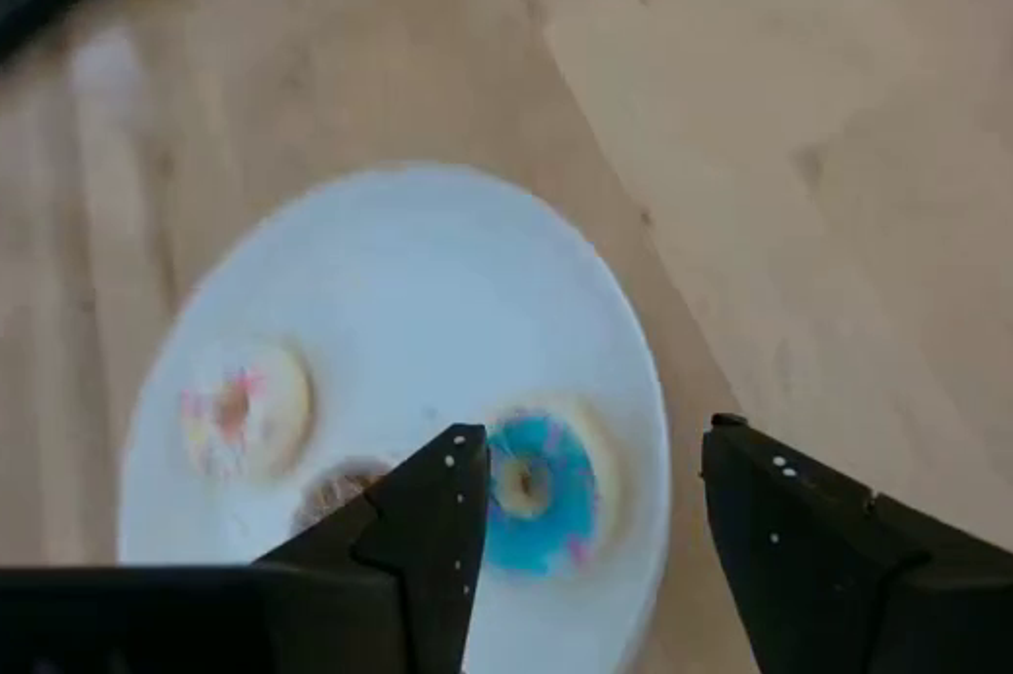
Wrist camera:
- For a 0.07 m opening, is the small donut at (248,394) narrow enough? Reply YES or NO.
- YES
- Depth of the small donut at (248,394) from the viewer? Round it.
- 0.23 m
